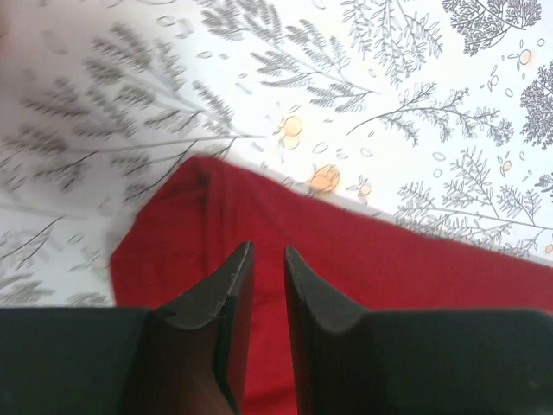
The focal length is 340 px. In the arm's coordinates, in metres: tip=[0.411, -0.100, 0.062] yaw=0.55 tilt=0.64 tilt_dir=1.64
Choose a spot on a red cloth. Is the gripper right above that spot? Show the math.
Red cloth: at (213, 207)
Going straight down, the gripper lands at: (242, 220)
Gap right in the picture ≈ -0.016 m
Gap up in the picture ≈ 0.009 m
Picture right, in the arm's axes = (cos(yaw), sin(yaw)) = (cos(0.55), sin(0.55)) = (0.853, 0.523)
Picture up, in the arm's axes = (-sin(yaw), cos(yaw)) = (-0.523, 0.853)
Move = gap right × picture right + gap up × picture up = -0.016 × (0.853, 0.523) + 0.009 × (-0.523, 0.853) = (-0.018, -0.001) m
New position = tip + move = (0.411, -0.100) + (-0.018, -0.001) = (0.393, -0.101) m
Length of the move = √((-0.018)² + (-0.001)²) = 0.018 m
Lined up (within 0.02 m)? 0.018 < 0.02, so yes
